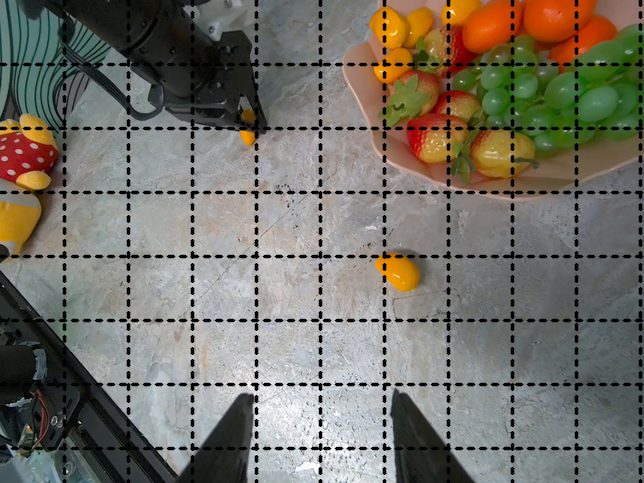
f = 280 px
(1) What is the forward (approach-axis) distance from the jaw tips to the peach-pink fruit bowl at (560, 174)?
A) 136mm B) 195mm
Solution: A
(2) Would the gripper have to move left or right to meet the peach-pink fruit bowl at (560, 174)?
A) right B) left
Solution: A
